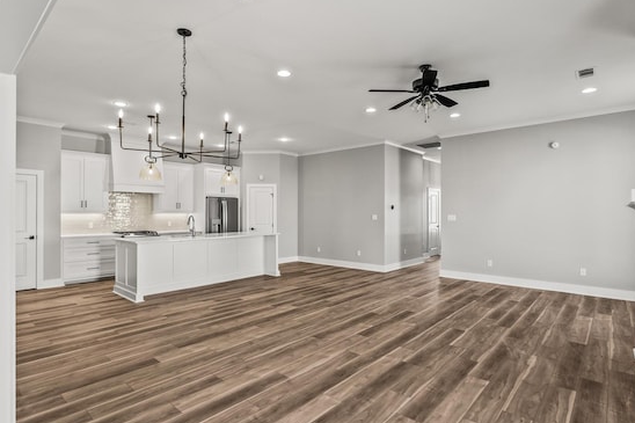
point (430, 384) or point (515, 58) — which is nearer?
point (430, 384)

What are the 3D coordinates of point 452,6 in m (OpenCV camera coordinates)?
(1.02, -1.54, 2.71)

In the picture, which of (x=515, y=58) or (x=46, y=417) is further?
(x=515, y=58)

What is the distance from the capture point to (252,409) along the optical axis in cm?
230

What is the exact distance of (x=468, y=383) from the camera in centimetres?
269

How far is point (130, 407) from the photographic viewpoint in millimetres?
2319

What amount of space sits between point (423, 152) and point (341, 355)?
22.9ft

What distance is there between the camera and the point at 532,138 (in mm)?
6029

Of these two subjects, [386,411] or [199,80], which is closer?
[386,411]

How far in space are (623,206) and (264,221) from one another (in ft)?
22.5

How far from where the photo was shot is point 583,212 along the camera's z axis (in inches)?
219

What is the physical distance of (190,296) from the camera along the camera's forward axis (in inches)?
211

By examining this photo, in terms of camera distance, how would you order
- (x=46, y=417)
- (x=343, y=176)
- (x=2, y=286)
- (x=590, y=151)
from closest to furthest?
(x=2, y=286)
(x=46, y=417)
(x=590, y=151)
(x=343, y=176)

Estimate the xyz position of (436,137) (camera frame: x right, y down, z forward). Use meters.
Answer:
(2.46, -1.53, 7.41)

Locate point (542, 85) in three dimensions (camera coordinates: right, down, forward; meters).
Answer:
(2.73, -1.53, 4.35)

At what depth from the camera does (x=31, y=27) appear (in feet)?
4.26

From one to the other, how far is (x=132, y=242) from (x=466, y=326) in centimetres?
470

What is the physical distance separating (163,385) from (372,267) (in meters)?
5.79

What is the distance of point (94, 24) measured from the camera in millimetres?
2965

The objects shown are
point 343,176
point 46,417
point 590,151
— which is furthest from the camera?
point 343,176

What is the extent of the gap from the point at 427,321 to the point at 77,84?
5.05m

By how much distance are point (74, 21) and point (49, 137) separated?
4.11 m

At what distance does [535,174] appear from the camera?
19.7 ft
